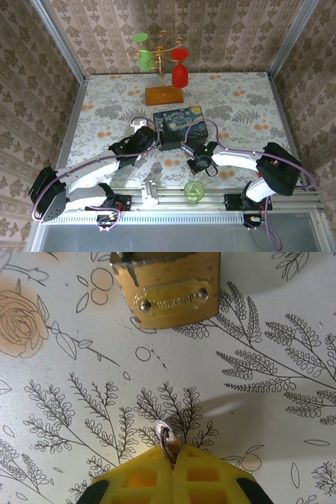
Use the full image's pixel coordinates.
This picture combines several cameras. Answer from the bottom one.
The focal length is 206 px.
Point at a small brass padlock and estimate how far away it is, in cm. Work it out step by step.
Position in the image: (168, 289)
Edge pixels: (122, 290), (218, 290)
Apparent size = 218 - 122 = 96 px
Actual size ≈ 2.9 cm
Distance from the camera = focal length · actual size / apparent size = 206 · 2.9 / 96 = 6.2 cm
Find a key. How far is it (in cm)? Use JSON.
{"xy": [169, 442], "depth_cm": 8.8}
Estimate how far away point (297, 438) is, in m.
0.089
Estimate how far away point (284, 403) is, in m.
0.086
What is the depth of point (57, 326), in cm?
8.3
